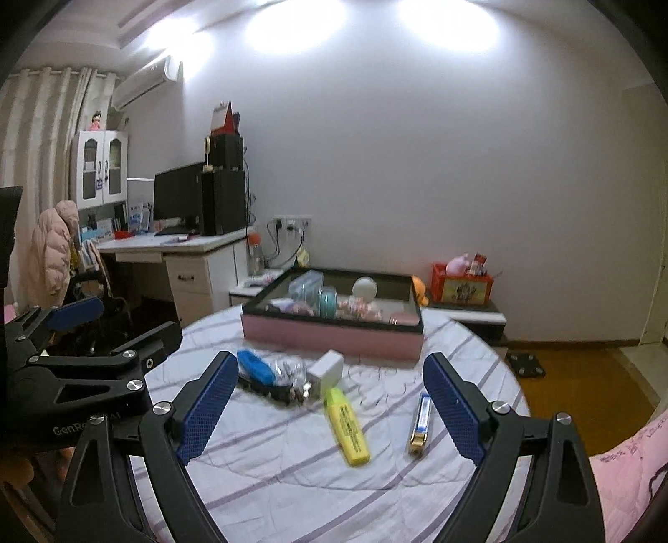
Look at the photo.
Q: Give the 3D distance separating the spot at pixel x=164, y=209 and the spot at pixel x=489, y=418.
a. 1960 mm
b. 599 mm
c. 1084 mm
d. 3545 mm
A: a
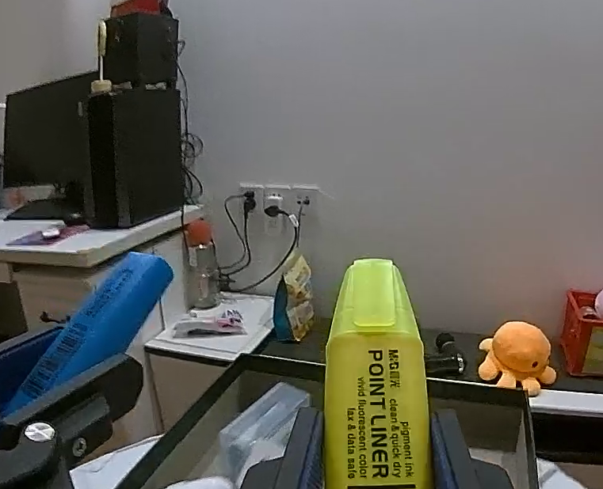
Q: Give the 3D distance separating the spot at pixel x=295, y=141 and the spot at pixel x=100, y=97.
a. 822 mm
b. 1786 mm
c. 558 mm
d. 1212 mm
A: c
